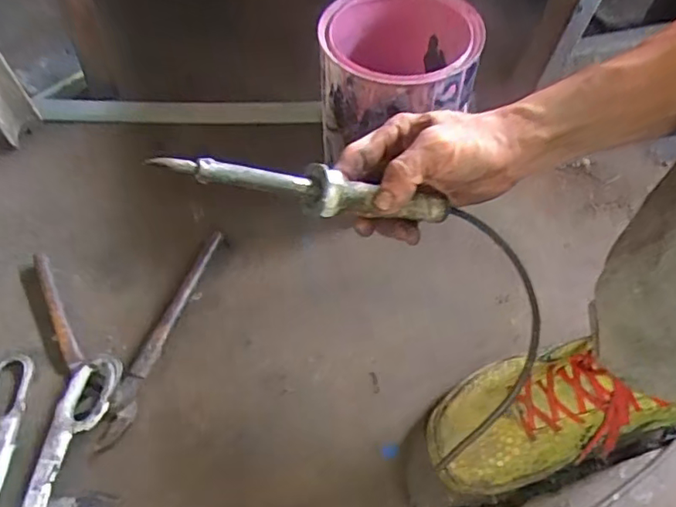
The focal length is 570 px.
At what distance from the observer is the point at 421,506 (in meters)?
0.507

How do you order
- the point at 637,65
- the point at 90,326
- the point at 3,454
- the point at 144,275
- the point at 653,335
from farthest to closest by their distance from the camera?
the point at 144,275, the point at 90,326, the point at 3,454, the point at 653,335, the point at 637,65

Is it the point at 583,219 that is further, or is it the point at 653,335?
the point at 583,219

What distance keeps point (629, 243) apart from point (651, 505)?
252mm

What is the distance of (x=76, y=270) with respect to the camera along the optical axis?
25.25 inches

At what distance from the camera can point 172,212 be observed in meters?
0.697

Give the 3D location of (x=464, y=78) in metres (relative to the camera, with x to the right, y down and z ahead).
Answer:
(0.119, -0.164, 0.533)

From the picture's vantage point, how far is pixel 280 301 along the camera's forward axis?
608mm

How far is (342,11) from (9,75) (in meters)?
0.434

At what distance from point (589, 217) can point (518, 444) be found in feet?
1.040

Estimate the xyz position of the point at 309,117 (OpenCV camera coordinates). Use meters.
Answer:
(-0.039, -0.184, 0.761)

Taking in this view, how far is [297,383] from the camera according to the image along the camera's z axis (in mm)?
565

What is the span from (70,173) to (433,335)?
499 millimetres

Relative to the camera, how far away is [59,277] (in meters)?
0.627

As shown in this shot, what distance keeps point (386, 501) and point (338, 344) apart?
155mm

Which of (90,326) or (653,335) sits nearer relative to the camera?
(653,335)

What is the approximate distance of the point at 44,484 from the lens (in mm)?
490

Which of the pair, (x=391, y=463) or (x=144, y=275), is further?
(x=144, y=275)

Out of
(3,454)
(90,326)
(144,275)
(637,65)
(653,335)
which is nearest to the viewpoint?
(637,65)

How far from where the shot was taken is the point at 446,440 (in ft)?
1.627

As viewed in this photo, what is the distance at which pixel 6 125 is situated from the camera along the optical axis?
715 mm

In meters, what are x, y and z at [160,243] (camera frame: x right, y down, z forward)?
(-0.215, -0.012, 0.680)

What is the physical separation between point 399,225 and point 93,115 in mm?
542
